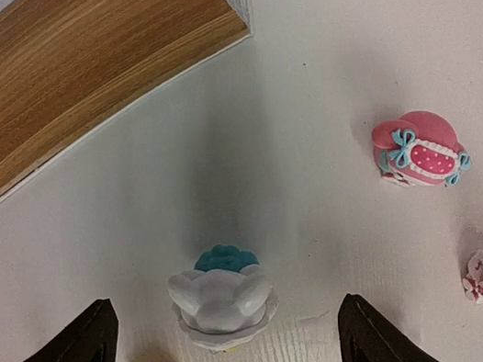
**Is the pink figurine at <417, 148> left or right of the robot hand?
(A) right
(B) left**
A

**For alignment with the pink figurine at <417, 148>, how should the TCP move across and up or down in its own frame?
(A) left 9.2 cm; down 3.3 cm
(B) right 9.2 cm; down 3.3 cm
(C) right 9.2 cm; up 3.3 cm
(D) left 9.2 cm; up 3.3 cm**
C

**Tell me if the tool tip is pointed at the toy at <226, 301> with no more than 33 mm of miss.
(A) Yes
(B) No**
A

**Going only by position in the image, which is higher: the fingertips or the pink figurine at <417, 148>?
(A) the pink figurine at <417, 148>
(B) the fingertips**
A

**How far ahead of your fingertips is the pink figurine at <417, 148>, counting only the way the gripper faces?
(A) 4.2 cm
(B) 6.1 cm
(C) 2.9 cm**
B

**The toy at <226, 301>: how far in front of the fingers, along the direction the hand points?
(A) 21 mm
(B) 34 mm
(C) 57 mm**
A

